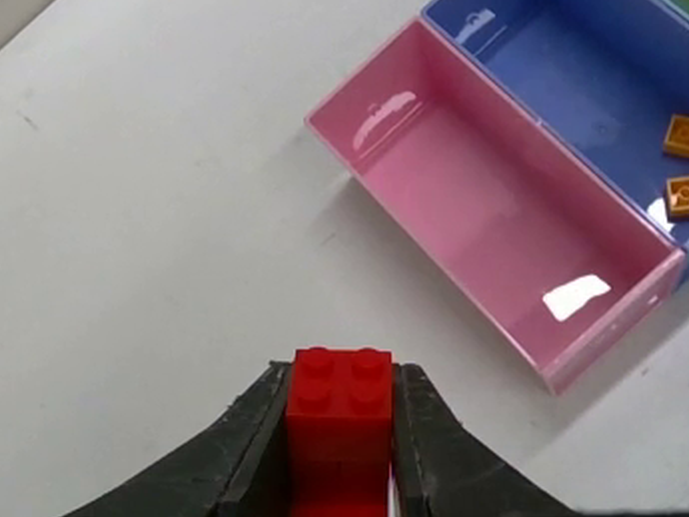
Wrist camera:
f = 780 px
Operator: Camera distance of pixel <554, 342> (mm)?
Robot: 374 millimetres
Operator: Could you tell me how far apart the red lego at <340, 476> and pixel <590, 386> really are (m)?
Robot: 0.273 metres
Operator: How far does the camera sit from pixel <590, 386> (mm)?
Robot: 366 millimetres
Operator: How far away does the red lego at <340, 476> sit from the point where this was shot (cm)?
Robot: 12.1 centimetres
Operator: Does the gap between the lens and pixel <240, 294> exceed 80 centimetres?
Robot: no
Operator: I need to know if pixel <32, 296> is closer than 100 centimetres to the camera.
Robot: yes
